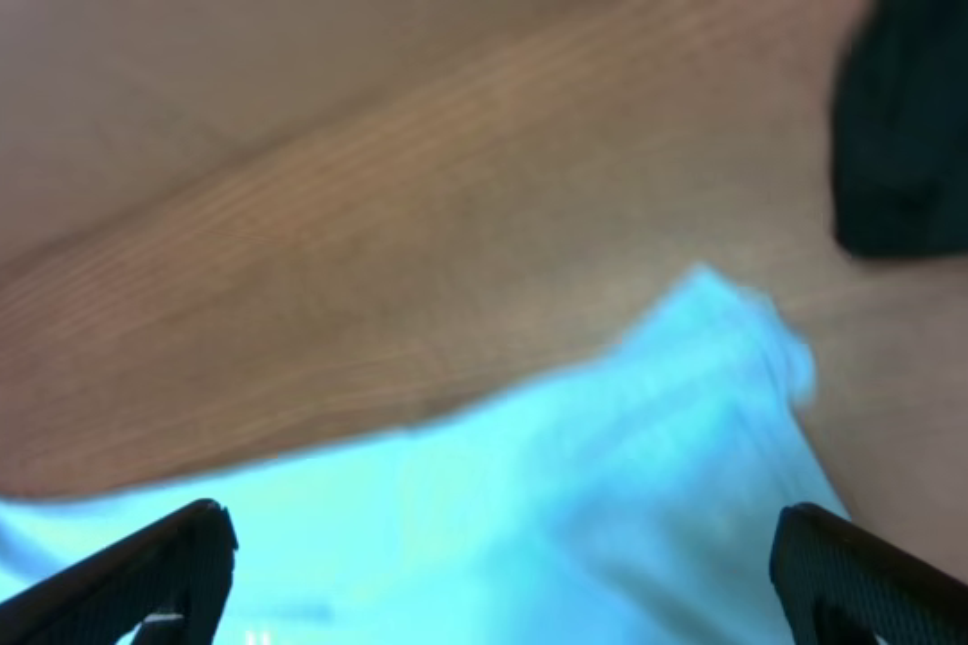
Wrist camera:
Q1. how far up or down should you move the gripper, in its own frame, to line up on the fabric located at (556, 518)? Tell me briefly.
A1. Move the gripper 9.3 centimeters down.

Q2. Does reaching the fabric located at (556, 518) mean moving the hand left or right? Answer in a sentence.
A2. Compared with the jaws, the fabric located at (556, 518) is off to the right.

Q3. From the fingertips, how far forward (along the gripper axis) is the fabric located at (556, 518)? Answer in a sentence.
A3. For the fingertips to be even with the fabric located at (556, 518), the arm must advance 10.2 centimeters.

